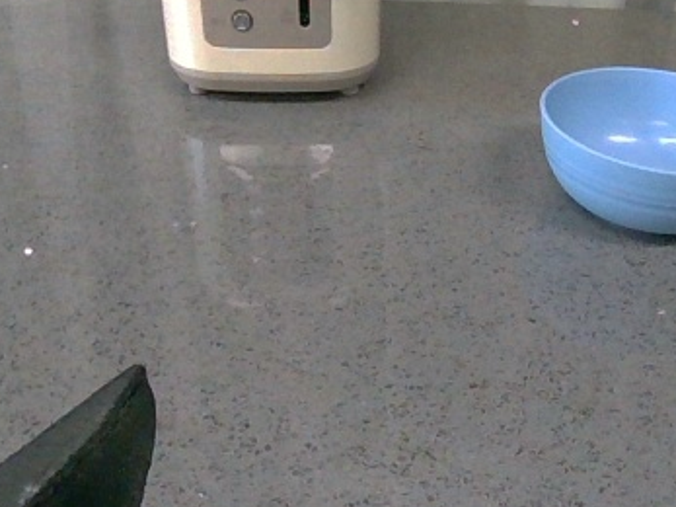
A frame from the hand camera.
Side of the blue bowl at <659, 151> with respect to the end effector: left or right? right
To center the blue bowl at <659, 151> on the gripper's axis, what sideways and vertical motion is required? right 14.7 cm, down 12.5 cm
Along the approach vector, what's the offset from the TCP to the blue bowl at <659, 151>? about 35.8 cm
